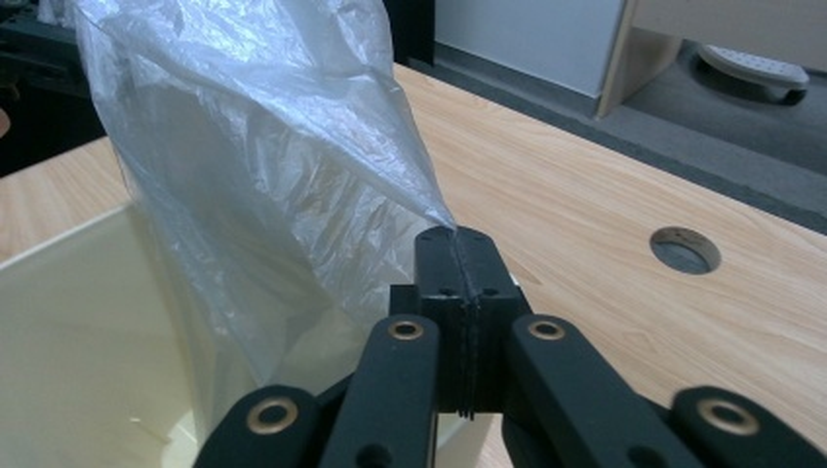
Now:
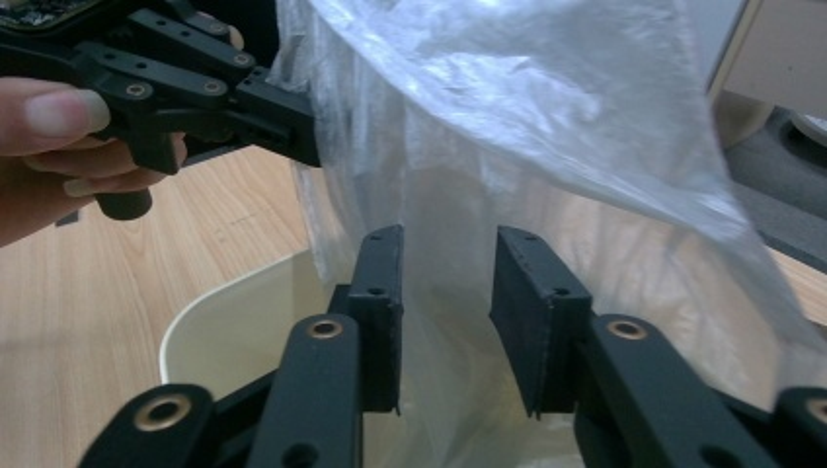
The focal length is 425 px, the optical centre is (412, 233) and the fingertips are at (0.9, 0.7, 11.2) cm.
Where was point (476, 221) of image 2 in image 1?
[241, 141]
